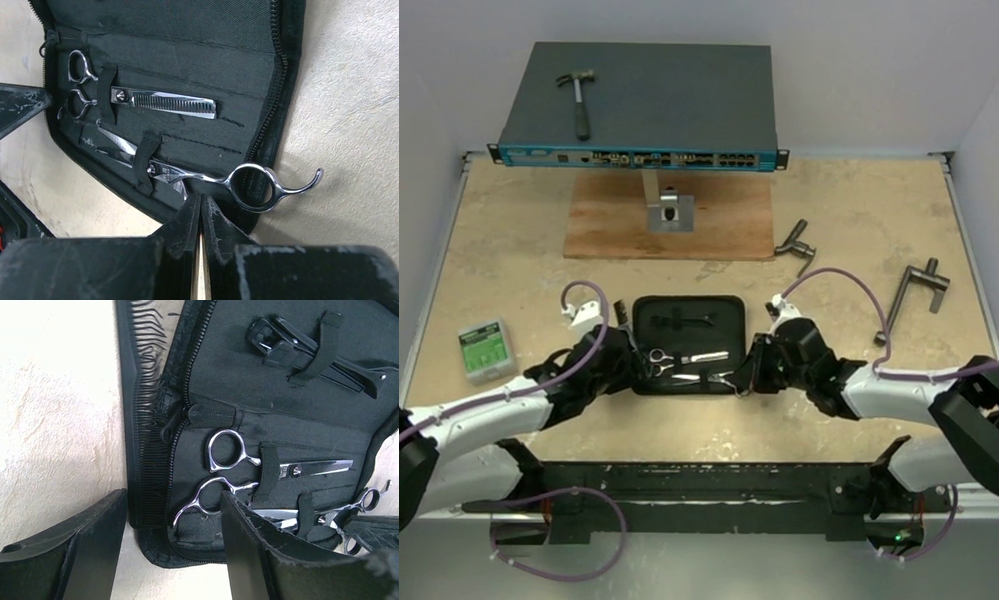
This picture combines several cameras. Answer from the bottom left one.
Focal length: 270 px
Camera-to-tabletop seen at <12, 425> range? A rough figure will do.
12 centimeters.
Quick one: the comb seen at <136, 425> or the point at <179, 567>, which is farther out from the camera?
The point at <179, 567>.
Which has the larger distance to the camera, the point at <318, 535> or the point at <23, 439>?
The point at <318, 535>.
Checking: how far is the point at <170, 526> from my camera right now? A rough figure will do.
16 centimeters.
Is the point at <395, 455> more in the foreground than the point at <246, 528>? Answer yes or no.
No.
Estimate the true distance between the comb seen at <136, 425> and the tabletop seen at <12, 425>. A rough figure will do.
6 centimeters.
